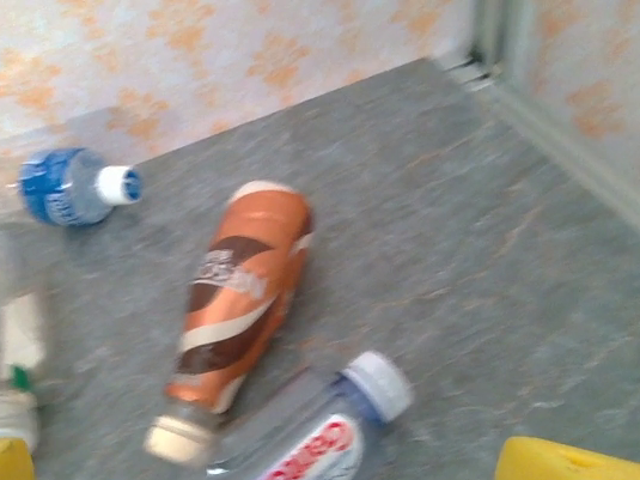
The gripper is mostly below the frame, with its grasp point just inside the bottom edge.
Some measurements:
Is the closest approach of the TCP's axis to the brown bottle within 0.8 in? Yes or no? -> no
Quick check: fingertips to the brown bottle, along the approach axis, how far? (Unit: inches) -> 5.8
